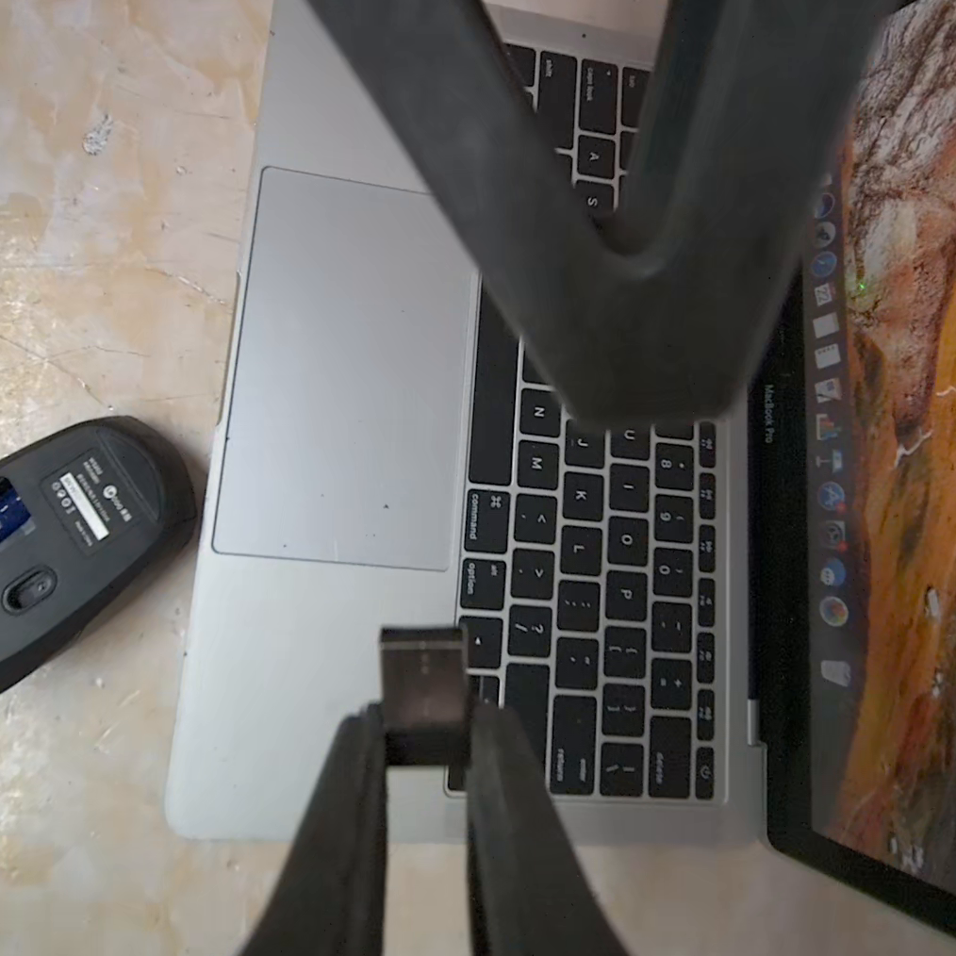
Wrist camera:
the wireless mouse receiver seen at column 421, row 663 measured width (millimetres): 12
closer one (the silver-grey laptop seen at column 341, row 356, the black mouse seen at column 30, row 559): black mouse
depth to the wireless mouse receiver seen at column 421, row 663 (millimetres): 87
